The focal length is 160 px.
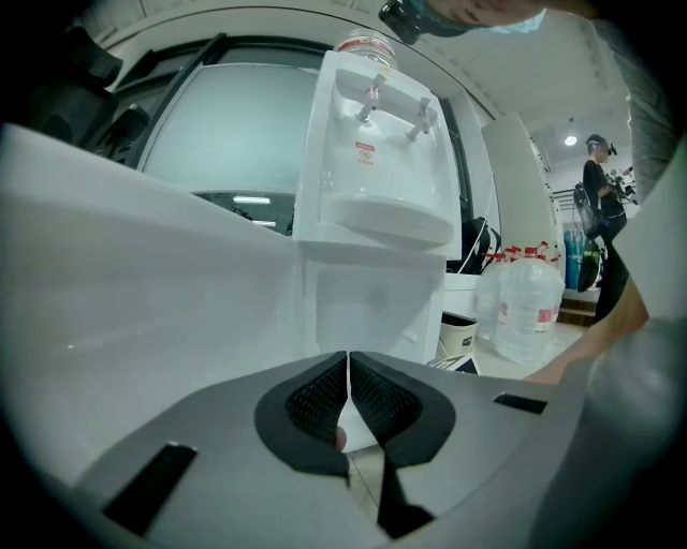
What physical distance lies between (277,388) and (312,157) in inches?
8.86

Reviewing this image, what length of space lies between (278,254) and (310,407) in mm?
121

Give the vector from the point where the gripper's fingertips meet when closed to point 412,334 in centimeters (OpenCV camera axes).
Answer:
(13.9, 7.5, 21.6)

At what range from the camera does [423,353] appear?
0.987 ft

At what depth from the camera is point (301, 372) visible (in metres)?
0.078

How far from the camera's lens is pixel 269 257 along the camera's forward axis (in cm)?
12.9

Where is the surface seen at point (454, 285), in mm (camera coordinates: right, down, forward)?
(607, 59, 800)

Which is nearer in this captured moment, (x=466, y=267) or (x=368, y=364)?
(x=368, y=364)

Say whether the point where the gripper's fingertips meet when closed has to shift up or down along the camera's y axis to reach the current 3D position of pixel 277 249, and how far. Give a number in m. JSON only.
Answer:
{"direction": "up", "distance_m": 0.076}

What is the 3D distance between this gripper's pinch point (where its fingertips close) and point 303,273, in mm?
130

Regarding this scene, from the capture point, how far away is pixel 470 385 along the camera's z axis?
5.5cm

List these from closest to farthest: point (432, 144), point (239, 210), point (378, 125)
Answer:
point (378, 125) → point (432, 144) → point (239, 210)

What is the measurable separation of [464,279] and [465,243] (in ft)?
0.921

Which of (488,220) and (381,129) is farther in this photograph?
(488,220)

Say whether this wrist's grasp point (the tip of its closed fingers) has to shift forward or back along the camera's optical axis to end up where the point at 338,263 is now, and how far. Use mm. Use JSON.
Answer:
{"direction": "forward", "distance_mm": 119}

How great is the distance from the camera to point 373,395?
0.080m

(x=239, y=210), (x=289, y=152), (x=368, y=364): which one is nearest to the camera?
(x=368, y=364)

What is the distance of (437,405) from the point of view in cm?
4.7

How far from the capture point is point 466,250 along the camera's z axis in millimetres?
924

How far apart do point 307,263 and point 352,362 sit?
147 mm

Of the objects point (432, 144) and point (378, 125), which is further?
point (432, 144)

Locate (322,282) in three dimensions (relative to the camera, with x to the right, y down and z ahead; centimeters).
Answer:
(-3.2, 1.1, 22.8)

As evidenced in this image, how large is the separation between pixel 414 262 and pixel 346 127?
0.844 ft

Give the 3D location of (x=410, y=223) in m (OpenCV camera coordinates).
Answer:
(0.083, -0.065, 0.192)

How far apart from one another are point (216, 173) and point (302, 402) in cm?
107.5

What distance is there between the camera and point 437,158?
26.0 centimetres

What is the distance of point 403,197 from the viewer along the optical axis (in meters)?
0.246
